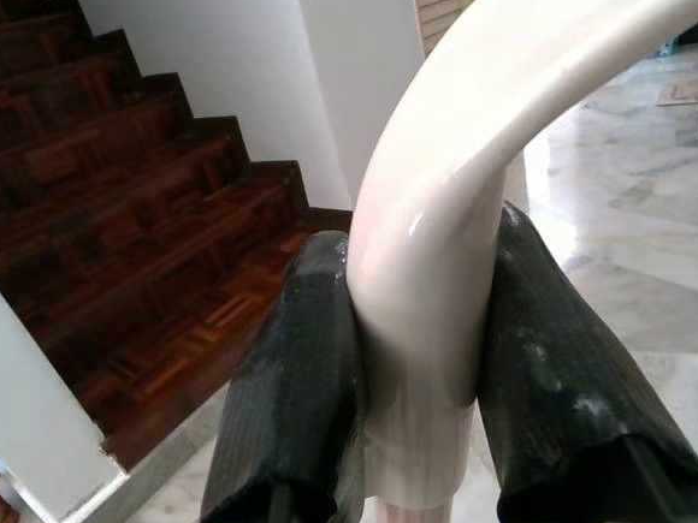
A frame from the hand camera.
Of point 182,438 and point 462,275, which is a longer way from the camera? point 182,438
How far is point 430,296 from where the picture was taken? around 62 mm
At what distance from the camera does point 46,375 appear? around 881 mm
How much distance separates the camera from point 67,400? around 911 mm
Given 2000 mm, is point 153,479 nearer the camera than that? yes
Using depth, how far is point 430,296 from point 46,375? around 1007 mm
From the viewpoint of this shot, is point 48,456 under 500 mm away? no
